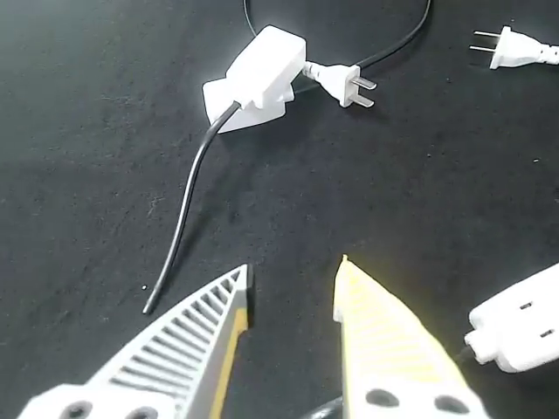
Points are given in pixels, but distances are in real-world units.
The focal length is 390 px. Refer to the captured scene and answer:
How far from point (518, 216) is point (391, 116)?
0.313 feet

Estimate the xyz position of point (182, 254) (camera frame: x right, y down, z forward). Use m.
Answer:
(-0.059, 0.028, 0.243)

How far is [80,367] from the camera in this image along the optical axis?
0.224 meters

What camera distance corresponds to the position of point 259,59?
253 mm

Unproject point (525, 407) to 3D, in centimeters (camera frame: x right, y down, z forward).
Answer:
(10.7, 8.6, 16.9)

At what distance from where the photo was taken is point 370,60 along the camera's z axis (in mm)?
278

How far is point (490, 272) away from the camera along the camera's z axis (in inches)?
7.81

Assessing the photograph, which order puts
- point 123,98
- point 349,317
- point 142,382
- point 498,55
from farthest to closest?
1. point 123,98
2. point 498,55
3. point 349,317
4. point 142,382

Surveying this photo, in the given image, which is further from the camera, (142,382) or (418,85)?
(418,85)

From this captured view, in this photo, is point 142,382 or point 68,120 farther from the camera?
point 68,120

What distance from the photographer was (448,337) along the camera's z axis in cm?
18.9

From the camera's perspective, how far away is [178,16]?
0.355m

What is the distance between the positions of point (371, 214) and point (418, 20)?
161 millimetres

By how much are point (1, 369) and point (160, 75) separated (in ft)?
0.769

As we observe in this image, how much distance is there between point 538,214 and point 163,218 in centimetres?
21.7

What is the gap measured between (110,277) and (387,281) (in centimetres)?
16.7

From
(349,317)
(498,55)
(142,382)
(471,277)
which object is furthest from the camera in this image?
(498,55)

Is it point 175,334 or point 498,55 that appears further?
point 498,55

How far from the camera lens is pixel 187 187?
0.249 meters

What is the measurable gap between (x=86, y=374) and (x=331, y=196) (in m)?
0.172

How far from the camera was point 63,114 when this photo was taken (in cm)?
32.9

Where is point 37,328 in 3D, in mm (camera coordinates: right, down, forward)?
(-147, 73, 242)

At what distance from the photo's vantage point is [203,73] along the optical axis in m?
0.314
